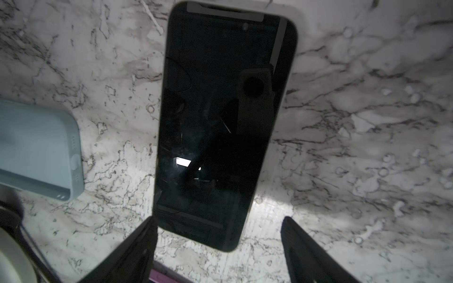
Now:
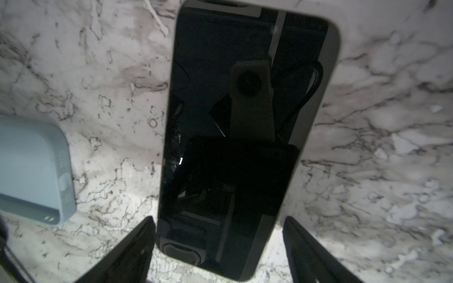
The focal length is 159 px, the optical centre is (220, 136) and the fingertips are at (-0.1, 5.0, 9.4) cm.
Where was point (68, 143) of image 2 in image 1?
[79, 128]
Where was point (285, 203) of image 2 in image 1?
[264, 179]
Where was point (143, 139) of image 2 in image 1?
[142, 123]
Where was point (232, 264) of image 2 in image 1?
[220, 237]
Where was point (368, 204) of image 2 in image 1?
[336, 178]
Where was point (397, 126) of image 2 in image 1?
[355, 108]
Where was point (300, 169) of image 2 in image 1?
[276, 148]
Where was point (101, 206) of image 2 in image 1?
[106, 185]
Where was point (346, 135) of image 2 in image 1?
[313, 116]
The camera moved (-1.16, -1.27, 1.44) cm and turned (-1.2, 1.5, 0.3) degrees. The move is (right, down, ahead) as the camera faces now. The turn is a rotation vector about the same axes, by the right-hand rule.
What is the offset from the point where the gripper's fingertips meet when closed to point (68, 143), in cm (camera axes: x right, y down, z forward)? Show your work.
Same point in image 1: (79, 128)
Lens distortion: small
Without the rotation = (79, 128) rotated by (1.2, -1.5, -0.3) degrees = (71, 125)
Shift in y = 125 - 143 = -18 px
Pixels from centre = 125 - 136 = -11 px
Depth = (focal length * move down - pixels from centre * move ahead) / shift = (159 * (-1.27) - (-11) * 1.44) / (-18) = (-201.93 - (-15.84)) / (-18) = -186.09 / (-18) = 10.3 cm
Right of the camera = (x - centre x) * depth / focal length = (68 - 220) * 10.3 / 159 = -9.8 cm
Down from the camera = (y - centre y) * depth / focal length = (143 - 136) * 10.3 / 159 = 0.5 cm
From the fingertips = (right, down, depth) - fingertips = (-9.8, 0.5, 10.3) - (-0.1, 5.0, 9.4) = (-9.7, -4.5, 0.9) cm
Between the fingers? no
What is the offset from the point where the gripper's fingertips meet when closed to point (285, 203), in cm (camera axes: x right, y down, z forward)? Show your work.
Same point in image 1: (264, 179)
Lens distortion: small
Without the rotation = (264, 179) rotated by (1.2, -1.5, -0.3) degrees = (260, 175)
Shift in y = 175 - 203 = -28 px
Pixels from centre = 175 - 136 = 39 px
Depth = (focal length * move down - pixels from centre * move ahead) / shift = (159 * (-1.27) - 39 * 1.44) / (-28) = (-201.93 - 56.16) / (-28) = -258.09 / (-28) = 9.2 cm
Right of the camera ~ 3.8 cm
Down from the camera ~ 3.7 cm
From the fingertips = (right, down, depth) - fingertips = (3.8, 3.7, 9.2) - (-0.1, 5.0, 9.4) = (3.9, -1.3, -0.2) cm
Between the fingers? maybe
